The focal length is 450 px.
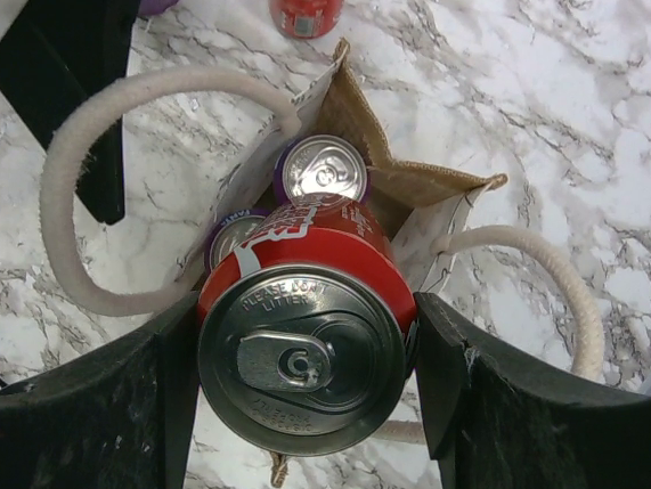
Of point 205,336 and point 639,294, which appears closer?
point 205,336

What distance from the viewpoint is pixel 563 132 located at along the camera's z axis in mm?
431

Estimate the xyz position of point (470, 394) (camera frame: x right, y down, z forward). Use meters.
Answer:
(0.028, 0.029, 0.087)

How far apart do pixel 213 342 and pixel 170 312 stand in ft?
0.050

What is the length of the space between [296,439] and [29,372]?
348mm

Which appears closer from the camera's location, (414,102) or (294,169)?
(294,169)

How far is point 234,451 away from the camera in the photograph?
0.387m

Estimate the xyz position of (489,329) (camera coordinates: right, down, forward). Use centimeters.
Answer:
(15.3, 8.0, 41.7)

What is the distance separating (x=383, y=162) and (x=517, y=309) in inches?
9.59

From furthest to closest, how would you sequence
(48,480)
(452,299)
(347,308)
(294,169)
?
(452,299)
(294,169)
(347,308)
(48,480)

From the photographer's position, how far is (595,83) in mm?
437

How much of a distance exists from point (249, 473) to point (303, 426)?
1.036 ft

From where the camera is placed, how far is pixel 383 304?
11.3 centimetres

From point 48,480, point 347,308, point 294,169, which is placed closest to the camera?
point 48,480

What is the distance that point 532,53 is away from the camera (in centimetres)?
43.0

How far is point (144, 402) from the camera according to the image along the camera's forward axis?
90 mm

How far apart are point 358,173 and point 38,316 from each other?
291 mm

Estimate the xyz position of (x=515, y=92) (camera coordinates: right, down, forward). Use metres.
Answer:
(0.183, -0.146, 0.426)

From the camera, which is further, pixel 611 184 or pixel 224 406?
pixel 611 184

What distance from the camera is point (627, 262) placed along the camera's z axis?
0.435m

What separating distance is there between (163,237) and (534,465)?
1.196 feet

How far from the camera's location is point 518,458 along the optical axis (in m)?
0.066

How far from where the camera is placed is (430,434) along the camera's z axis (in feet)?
0.388
